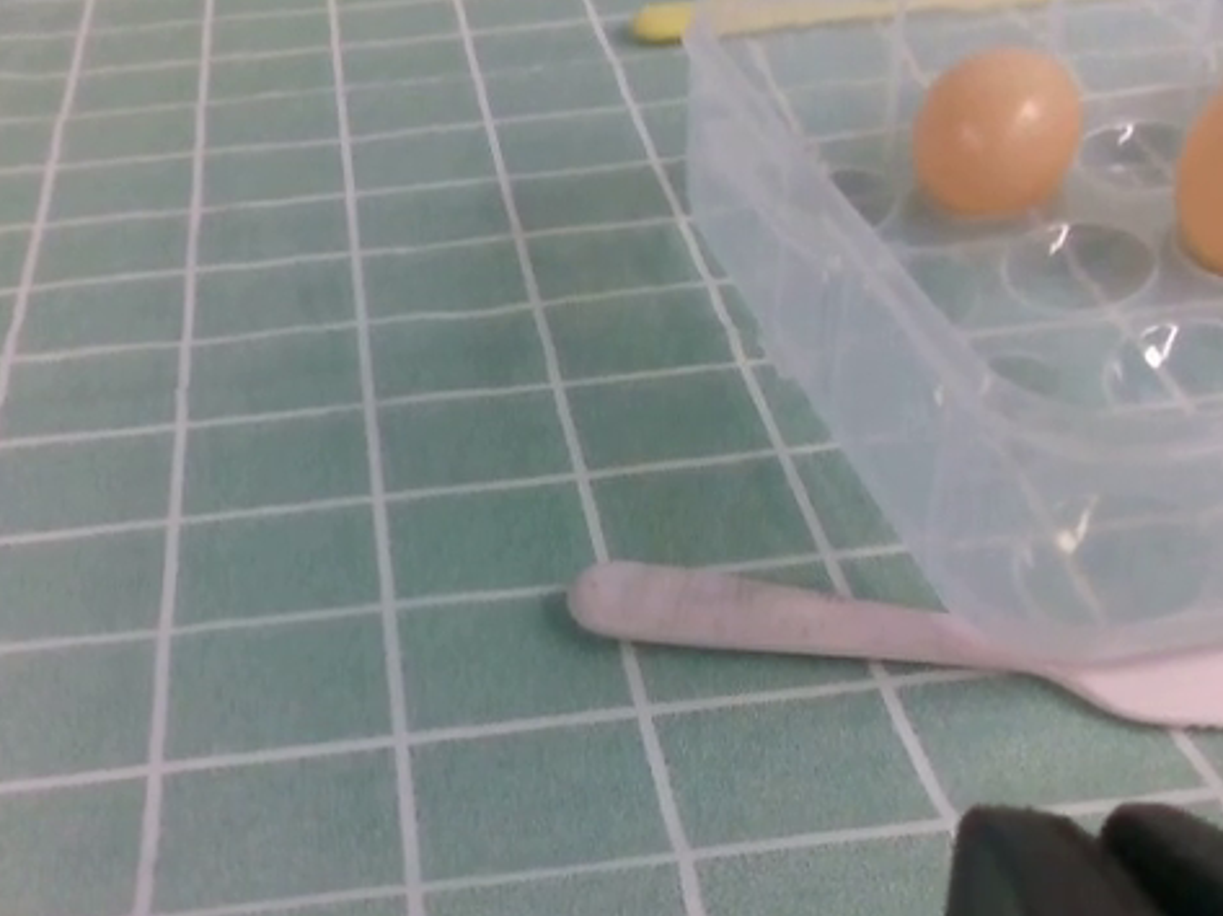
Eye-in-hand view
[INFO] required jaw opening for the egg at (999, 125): 1.7 in
